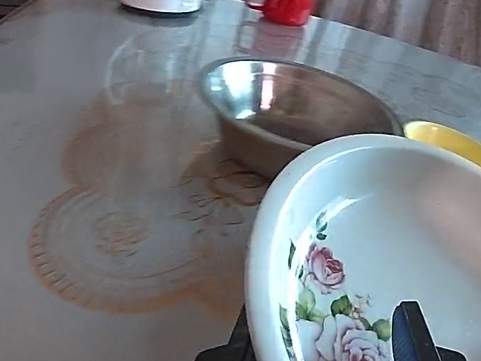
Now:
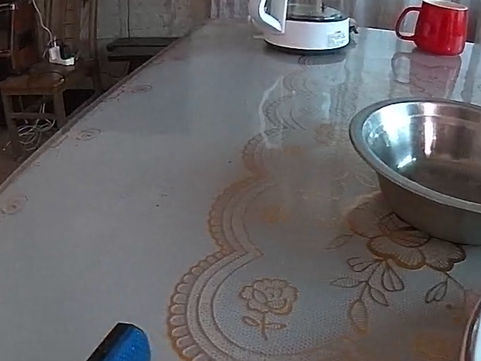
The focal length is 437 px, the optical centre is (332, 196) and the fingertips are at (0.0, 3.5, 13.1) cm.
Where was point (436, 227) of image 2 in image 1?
[271, 170]
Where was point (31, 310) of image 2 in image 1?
out of view
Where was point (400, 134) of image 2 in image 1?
[241, 89]
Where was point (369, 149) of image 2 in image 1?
[211, 99]
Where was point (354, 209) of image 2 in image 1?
[197, 154]
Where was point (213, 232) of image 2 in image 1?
[68, 172]
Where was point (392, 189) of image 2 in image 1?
[231, 133]
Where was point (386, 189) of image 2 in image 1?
[227, 135]
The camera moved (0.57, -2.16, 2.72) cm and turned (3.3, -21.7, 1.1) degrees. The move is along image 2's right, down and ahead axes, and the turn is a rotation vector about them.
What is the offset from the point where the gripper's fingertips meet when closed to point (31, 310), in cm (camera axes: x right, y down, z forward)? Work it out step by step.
Same point in image 1: out of view, so can't triangulate
Depth ≈ 20.3 cm
Right of the camera ≈ -17.5 cm
Down from the camera ≈ 6.6 cm
From the fingertips = (right, down, depth) − fingertips = (-17.5, 6.6, 20.3) − (0.0, 3.5, 13.1) = (-17.5, 3.1, 7.2) cm
Would closing now pinch that exact spot? no
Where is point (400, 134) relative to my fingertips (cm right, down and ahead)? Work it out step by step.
Same point in image 1: (241, 89)
Lens distortion: too large to triangulate
Depth ≈ 34.7 cm
Right of the camera = (x − centre x) × depth ÷ focal length = (400 − 332) × 34.7 ÷ 437 = 5.4 cm
Down from the camera = (y − centre y) × depth ÷ focal length = (134 − 196) × 34.7 ÷ 437 = -4.9 cm
From the fingertips = (right, down, depth) − fingertips = (5.4, -4.9, 34.7) − (0.0, 3.5, 13.1) = (5.4, -8.4, 21.6) cm
Would closing now pinch that exact spot? no
